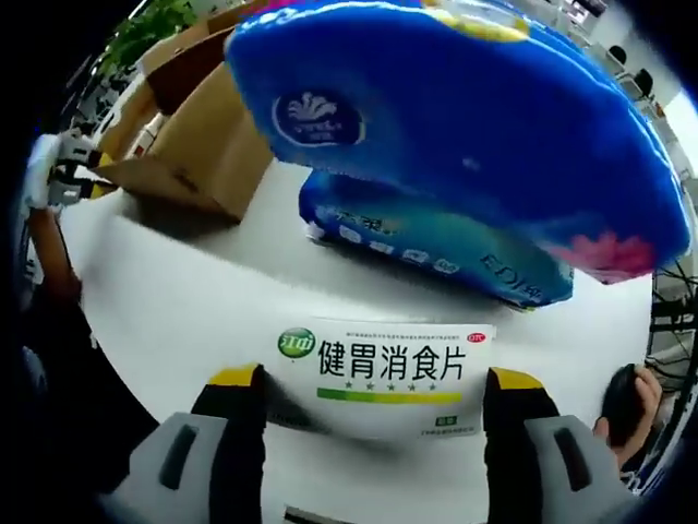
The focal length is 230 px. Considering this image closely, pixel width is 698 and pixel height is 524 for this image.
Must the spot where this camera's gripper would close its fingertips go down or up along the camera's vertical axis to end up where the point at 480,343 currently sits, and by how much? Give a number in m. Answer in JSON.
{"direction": "up", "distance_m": 0.020}

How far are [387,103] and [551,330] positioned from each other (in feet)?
0.559

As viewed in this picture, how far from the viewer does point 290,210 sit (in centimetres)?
14.4

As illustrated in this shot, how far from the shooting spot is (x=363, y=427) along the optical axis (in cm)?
8.6

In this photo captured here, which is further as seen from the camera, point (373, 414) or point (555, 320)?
point (555, 320)

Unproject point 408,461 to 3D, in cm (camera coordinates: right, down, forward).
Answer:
(2.9, 13.0, 11.1)

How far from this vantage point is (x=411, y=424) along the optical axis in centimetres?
8.5

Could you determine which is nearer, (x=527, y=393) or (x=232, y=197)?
(x=527, y=393)

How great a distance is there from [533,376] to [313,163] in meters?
0.178

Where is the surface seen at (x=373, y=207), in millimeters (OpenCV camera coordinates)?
(3, -22, 85)

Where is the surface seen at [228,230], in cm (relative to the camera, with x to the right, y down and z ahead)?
(-10.0, -2.6, 14.5)

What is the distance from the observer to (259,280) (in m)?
0.137

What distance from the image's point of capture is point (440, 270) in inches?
4.64

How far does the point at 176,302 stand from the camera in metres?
0.139

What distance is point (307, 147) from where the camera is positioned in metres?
0.053

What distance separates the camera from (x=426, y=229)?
0.087m

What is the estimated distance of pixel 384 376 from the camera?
92 millimetres

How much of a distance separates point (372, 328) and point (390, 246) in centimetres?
4.0

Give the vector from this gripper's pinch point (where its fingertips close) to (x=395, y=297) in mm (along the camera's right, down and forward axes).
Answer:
(6, -38, 3)

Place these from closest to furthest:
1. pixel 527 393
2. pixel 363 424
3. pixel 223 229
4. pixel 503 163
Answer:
1. pixel 503 163
2. pixel 527 393
3. pixel 363 424
4. pixel 223 229

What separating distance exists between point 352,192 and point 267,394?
0.101 metres

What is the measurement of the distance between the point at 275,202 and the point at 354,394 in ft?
0.423

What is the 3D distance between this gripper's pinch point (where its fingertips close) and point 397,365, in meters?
0.036

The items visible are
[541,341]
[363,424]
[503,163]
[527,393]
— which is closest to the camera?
[503,163]

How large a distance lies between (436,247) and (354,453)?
5.40 inches

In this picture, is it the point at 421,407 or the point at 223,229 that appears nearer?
the point at 421,407

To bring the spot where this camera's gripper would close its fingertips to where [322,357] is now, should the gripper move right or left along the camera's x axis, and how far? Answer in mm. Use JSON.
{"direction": "left", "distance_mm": 31}
